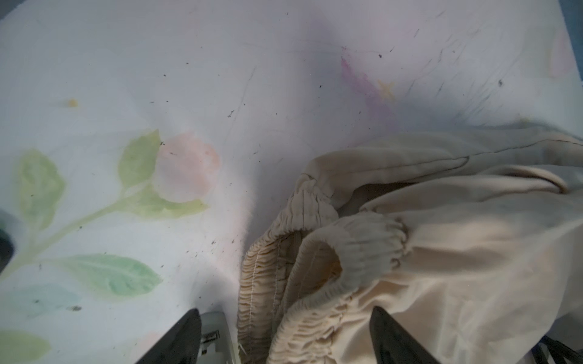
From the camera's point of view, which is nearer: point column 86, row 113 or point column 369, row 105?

point column 86, row 113

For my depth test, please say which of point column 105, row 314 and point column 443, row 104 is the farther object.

point column 443, row 104

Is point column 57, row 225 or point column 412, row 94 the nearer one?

point column 57, row 225

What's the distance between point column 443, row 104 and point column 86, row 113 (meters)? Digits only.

0.293

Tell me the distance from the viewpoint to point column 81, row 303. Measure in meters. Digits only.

0.133

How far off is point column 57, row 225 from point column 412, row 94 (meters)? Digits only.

0.288

